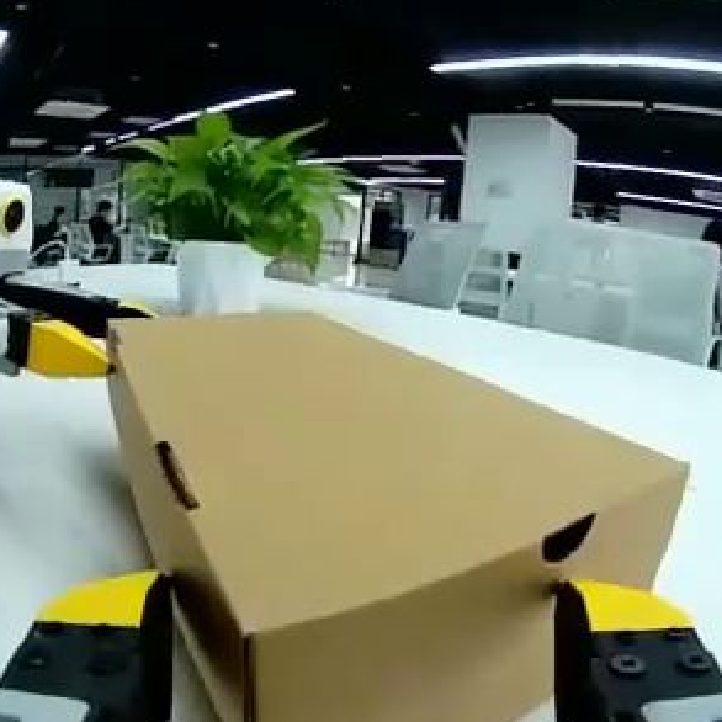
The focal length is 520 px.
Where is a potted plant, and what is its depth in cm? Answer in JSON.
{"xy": [240, 195], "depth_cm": 73.2}
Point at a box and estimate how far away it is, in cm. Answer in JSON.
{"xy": [348, 501], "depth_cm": 11.4}
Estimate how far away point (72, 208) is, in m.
5.082
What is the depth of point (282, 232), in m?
0.772
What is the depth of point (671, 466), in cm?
13.5
